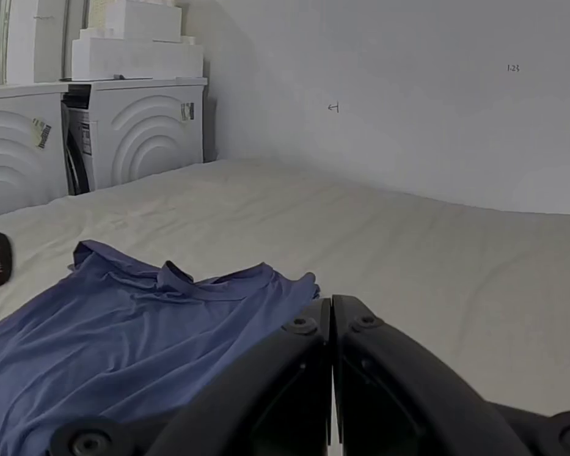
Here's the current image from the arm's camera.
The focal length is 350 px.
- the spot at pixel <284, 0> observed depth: 1.208 m
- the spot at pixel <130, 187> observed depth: 1.047 m
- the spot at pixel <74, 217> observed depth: 0.810 m
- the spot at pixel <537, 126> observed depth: 0.861 m
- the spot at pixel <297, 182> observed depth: 1.182 m
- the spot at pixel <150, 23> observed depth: 1.142 m
